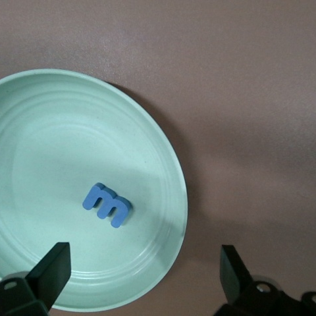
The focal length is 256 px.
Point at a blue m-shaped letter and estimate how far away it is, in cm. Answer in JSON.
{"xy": [107, 205], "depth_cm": 20.7}
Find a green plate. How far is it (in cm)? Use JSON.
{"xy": [28, 131], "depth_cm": 21.2}
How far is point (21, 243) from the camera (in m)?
0.236
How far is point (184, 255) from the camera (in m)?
0.223
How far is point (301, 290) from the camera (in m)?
0.216
